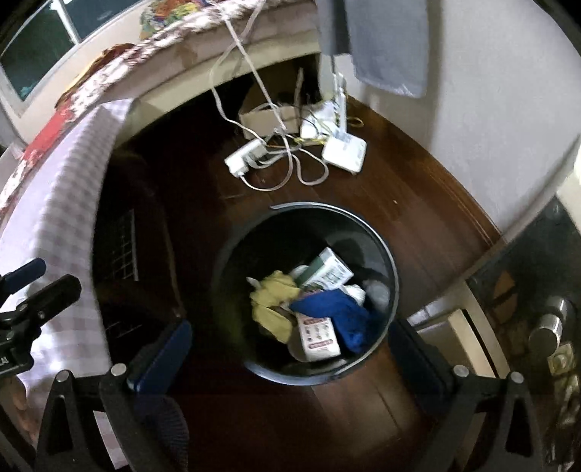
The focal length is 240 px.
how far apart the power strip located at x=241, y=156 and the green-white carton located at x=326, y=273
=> About 499 mm
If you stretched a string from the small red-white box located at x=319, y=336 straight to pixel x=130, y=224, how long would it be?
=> About 654 mm
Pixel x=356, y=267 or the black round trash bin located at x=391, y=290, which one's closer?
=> The black round trash bin located at x=391, y=290
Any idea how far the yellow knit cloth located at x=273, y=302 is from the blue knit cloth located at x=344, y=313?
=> About 113 mm
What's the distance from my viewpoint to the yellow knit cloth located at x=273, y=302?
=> About 357 mm
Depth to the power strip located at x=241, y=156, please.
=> About 699 mm
